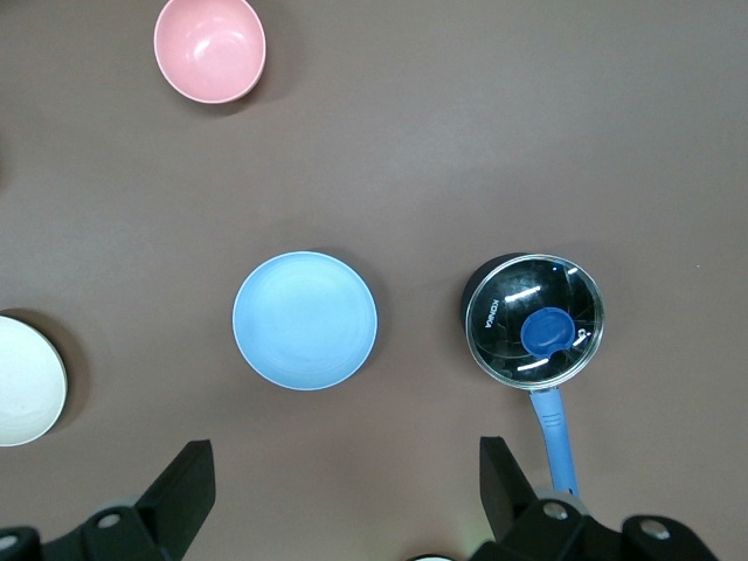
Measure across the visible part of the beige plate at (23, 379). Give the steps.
True span ≈ 15.8 cm
Opposite edges: (33, 329), (33, 440)
Span in pixels = 440 - 329 = 111 px
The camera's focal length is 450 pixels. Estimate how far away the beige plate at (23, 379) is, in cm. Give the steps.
Depth = focal length · true span / span in pixels = 450 · 15.8 / 111 = 64.1 cm
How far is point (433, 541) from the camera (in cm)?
69.3
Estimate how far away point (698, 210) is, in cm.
61.0
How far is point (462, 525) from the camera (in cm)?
68.8
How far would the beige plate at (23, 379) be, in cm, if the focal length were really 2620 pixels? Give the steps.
Depth = focal length · true span / span in pixels = 2620 · 15.8 / 111 = 372.9 cm
